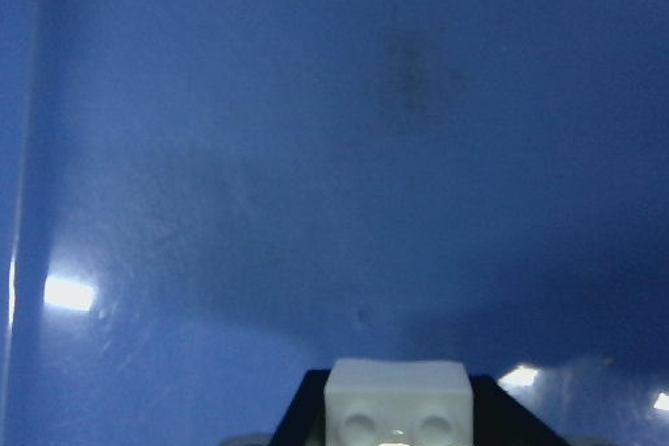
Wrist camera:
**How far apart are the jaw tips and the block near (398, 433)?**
1.3 in

